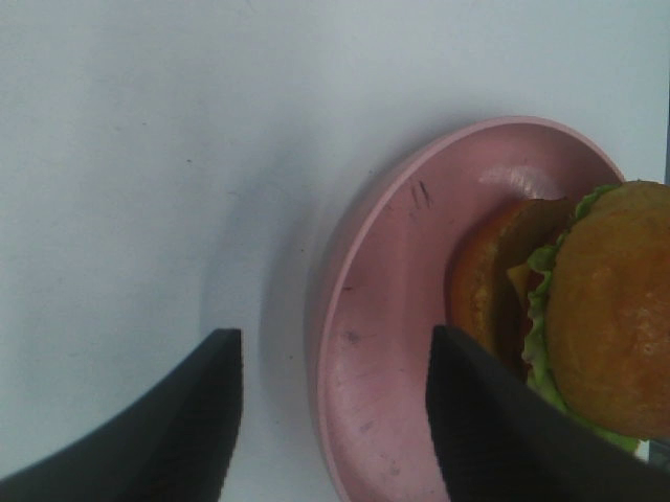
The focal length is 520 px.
I'd like the distance from the camera to the bare white desk at 157,157. In centimetres, please. Leave out the unit.

15.9

Between the surface at 151,144 and the surface at 523,435, which is further from where the shot was taken?

surface at 151,144

Next: the surface at 471,47 or the surface at 71,176, which is closer to the camera?

surface at 71,176

